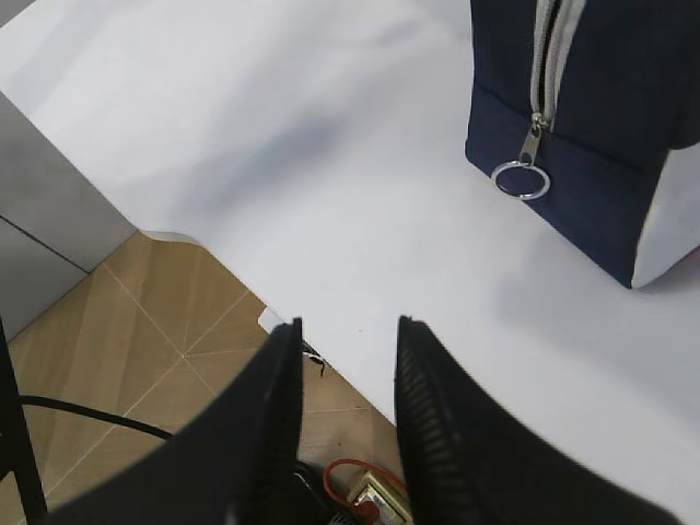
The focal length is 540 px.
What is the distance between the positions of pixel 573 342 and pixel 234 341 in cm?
114.3

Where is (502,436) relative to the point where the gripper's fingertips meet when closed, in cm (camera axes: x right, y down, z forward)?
(2.2, 0.1, -4.7)

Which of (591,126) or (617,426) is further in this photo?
(617,426)

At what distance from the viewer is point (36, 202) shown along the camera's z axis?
1.393m

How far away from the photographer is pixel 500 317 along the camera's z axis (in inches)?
12.85

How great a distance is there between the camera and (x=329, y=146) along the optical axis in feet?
1.404

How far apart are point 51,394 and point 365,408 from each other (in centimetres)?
87.8

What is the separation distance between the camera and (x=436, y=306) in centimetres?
34.0

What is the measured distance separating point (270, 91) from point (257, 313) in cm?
97.0

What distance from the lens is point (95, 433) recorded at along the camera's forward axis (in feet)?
4.402

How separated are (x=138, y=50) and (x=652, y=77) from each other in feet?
1.663

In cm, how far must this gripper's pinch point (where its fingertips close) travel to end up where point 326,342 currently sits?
23.0

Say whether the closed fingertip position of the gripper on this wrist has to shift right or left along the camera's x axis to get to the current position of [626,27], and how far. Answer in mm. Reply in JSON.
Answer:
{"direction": "right", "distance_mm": 100}

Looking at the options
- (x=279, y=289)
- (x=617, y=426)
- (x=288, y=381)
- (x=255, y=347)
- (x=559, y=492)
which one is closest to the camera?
(x=559, y=492)

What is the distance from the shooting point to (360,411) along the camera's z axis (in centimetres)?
113.9

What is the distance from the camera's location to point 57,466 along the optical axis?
1.329 m

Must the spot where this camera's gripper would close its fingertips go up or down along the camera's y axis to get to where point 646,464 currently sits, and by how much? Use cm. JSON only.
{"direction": "down", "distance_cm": 8.6}

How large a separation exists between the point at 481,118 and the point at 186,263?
52.87 inches

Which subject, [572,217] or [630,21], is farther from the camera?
[572,217]

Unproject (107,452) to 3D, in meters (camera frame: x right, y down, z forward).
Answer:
(-0.591, 0.508, 1.307)

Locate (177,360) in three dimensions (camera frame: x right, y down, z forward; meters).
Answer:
(-0.445, 0.301, 1.372)

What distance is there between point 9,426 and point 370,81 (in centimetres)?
43.5

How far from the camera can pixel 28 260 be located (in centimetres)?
147.3

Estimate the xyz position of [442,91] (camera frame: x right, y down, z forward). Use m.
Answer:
(0.071, -0.119, 0.424)

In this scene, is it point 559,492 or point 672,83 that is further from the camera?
point 672,83

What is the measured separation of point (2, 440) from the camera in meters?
0.474

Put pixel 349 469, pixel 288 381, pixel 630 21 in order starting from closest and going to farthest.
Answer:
pixel 288 381 < pixel 630 21 < pixel 349 469
